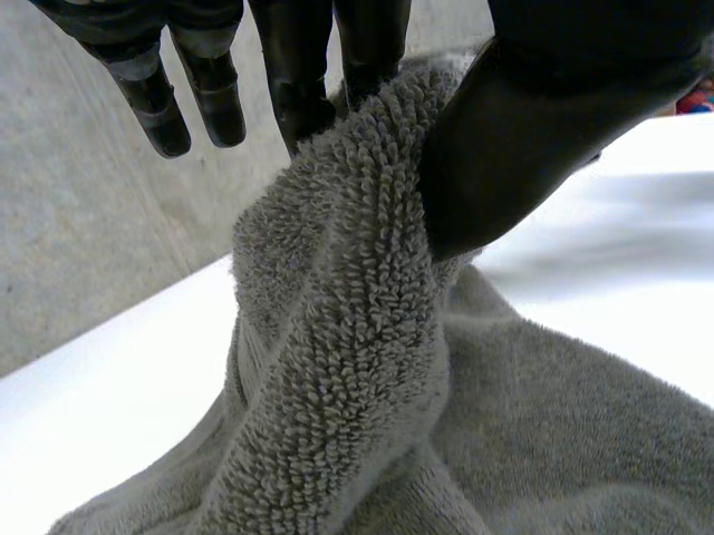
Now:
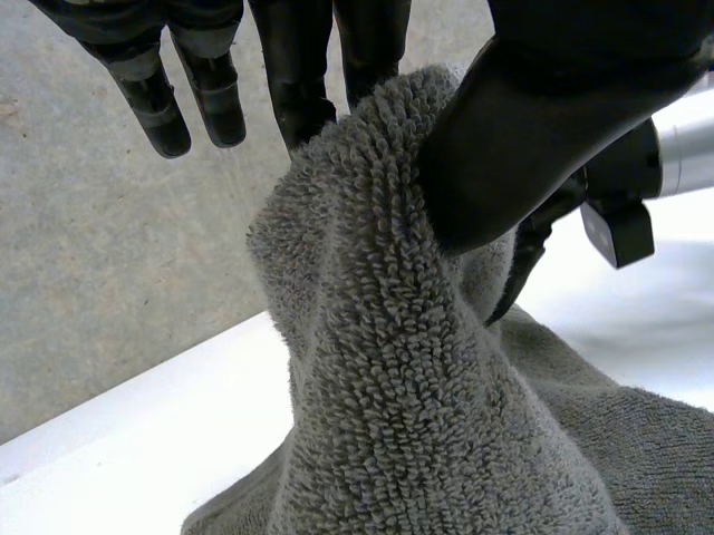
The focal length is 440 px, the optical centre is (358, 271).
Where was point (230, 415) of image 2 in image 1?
[117, 412]
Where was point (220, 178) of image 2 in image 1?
[94, 138]
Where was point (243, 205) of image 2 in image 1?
[127, 170]
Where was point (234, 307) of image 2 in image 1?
[126, 287]
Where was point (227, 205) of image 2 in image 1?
[105, 170]
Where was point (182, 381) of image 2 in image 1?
[61, 378]
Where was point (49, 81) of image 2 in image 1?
out of view
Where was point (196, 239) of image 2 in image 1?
[70, 211]
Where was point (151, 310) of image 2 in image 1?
[17, 298]
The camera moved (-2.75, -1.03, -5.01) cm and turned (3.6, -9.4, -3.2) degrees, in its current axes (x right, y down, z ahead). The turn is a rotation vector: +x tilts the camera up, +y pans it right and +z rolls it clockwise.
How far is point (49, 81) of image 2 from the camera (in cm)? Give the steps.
Same point in image 1: out of view, so can't triangulate
Estimated depth ≈ 58.5 cm
